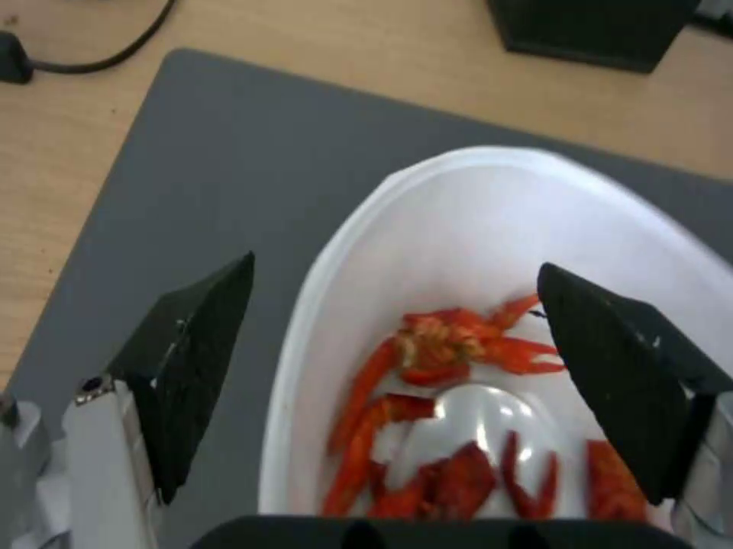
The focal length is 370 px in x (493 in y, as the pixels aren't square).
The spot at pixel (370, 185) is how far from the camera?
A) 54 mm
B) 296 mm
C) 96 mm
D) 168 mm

B

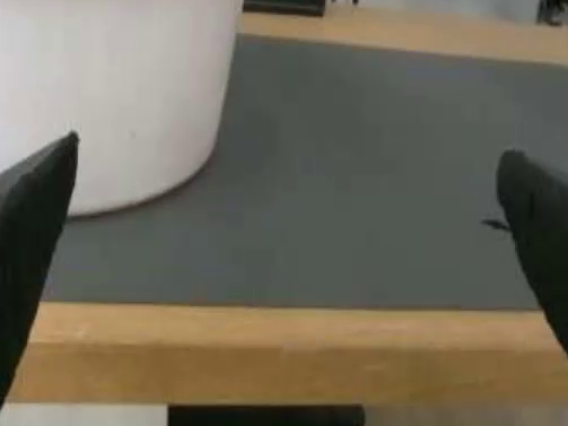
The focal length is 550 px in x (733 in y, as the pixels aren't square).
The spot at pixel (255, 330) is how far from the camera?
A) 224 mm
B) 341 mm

A

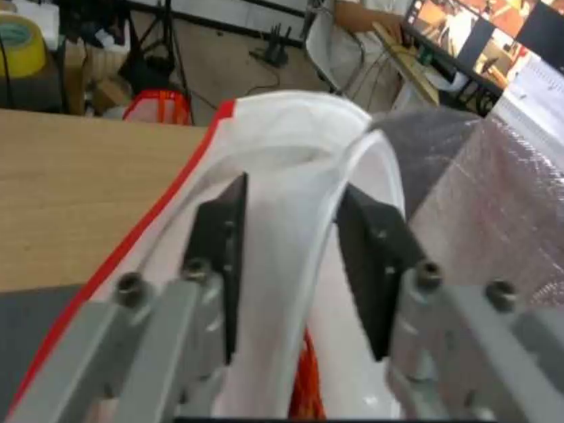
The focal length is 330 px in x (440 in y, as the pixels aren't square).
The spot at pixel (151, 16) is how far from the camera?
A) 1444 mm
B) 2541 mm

B

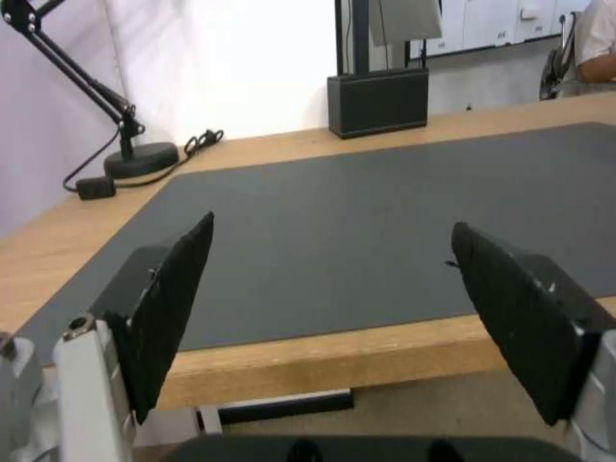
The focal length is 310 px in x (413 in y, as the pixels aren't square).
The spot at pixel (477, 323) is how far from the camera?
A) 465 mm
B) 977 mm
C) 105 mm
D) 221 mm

D

